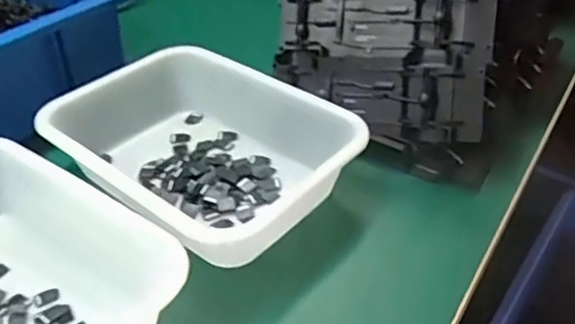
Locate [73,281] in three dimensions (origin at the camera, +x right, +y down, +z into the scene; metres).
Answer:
(-0.157, 0.088, 0.425)

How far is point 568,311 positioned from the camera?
1.065m

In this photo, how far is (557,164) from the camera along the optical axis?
1292mm

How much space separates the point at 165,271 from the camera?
0.377 metres

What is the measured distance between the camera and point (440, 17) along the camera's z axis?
0.494 metres

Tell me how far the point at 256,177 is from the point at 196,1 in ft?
1.412

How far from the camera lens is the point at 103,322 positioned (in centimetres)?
39.4

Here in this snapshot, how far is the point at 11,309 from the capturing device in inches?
15.95

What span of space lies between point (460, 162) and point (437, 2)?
140mm

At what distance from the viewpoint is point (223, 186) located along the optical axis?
500 mm

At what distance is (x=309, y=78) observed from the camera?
0.530 metres

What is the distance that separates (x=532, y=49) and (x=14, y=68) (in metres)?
0.527

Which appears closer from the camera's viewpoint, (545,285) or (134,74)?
(134,74)

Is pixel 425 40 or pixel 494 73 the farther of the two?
pixel 494 73

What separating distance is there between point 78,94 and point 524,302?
901mm

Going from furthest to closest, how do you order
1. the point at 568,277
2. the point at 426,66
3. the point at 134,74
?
the point at 568,277, the point at 134,74, the point at 426,66

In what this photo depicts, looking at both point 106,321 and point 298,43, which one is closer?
point 106,321

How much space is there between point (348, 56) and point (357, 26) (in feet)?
0.116

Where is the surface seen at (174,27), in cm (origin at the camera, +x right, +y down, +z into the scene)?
(-17.3, -20.6, 89.2)

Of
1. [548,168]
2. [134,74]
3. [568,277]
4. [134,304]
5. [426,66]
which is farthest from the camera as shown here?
[548,168]

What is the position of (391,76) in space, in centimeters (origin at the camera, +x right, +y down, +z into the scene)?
(8.9, -7.3, 49.6)

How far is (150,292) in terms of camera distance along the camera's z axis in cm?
37.8

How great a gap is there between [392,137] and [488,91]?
0.101 meters
